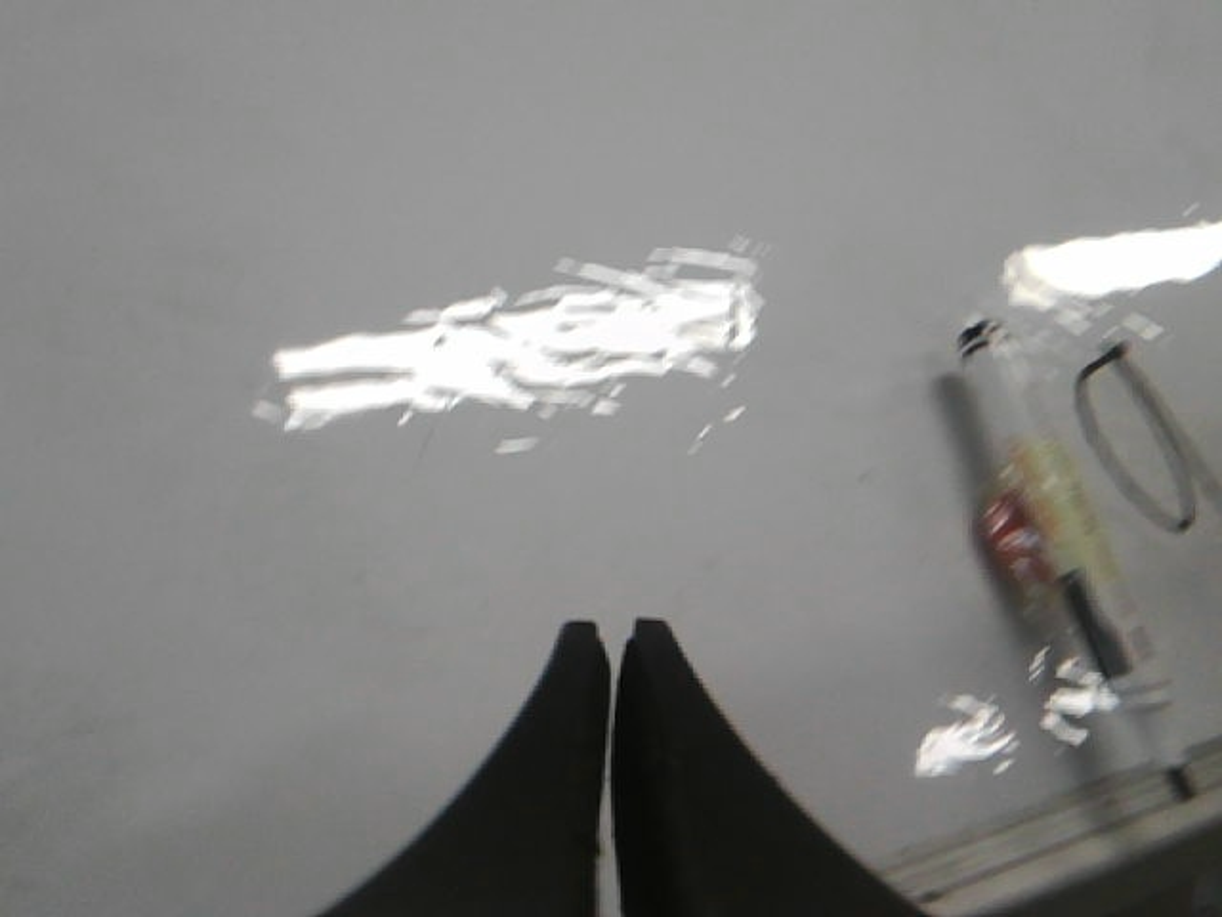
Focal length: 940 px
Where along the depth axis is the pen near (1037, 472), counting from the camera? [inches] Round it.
Looks like 11 inches.
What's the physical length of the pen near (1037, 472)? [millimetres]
Best guess, 141 millimetres.
